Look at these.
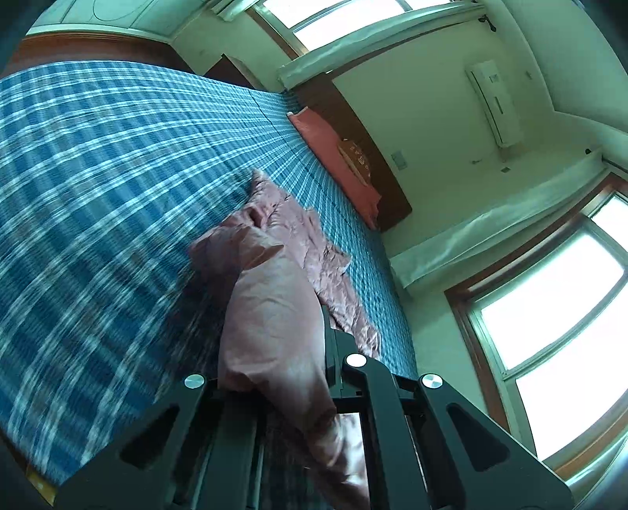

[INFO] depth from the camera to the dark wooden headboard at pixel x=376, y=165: 6 ft
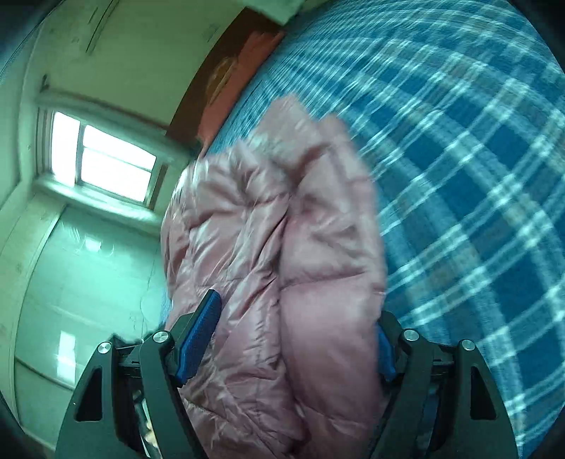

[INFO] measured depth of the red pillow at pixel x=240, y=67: 3 ft
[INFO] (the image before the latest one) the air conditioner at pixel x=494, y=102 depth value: 4 ft
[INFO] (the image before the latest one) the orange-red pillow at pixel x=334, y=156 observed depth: 5 ft
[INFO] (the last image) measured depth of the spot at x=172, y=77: 4 ft
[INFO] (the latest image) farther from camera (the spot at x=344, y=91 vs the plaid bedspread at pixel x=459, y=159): The spot at x=344, y=91
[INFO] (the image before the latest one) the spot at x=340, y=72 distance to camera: 5 ft
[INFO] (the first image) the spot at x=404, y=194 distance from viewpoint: 7 ft
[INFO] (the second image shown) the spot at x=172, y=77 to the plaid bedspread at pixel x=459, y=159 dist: 7 ft
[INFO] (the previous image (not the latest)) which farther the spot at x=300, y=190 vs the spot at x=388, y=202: The spot at x=388, y=202
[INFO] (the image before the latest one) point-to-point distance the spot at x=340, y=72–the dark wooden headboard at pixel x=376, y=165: 3 ft
